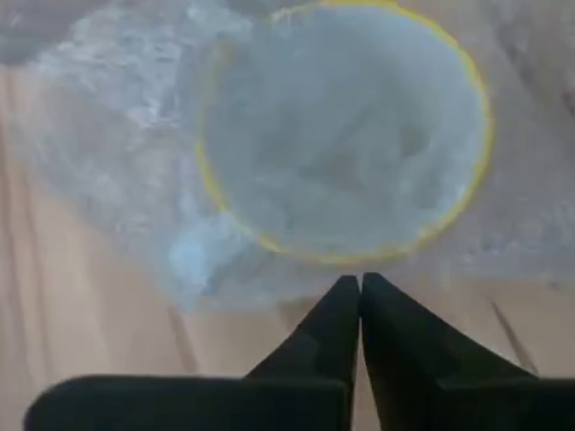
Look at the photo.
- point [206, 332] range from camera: 0.21 m
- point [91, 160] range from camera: 0.25 m
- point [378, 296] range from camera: 0.09 m
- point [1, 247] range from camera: 0.24 m
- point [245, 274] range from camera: 0.22 m
